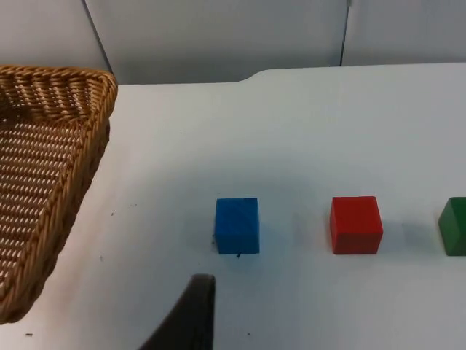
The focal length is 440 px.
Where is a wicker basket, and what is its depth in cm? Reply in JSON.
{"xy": [55, 109], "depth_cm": 57.3}
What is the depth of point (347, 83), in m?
0.700
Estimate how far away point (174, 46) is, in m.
0.755
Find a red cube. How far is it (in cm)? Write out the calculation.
Position in the image: (357, 230)
Opposite edges: (356, 197), (356, 254)
Apparent size = 254 - 197 = 57 px
True size ≈ 6.6 cm
Depth = focal length * true size / apparent size = 440 * 6.6 / 57 = 50.9 cm
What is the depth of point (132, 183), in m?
0.614
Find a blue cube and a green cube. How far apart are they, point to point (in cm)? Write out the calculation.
Blue cube: at (237, 214), depth ≈ 50.8 cm
Green cube: at (452, 222), depth ≈ 48.6 cm
Gap in the image plane ≈ 23.3 cm
Depth gap = 50.8 - 48.6 = 2.2 cm
Total distance = sqrt(gap in the image plane^2 + depth gap^2) = sqrt(23.3^2 + 2.2^2) = 23.4 cm
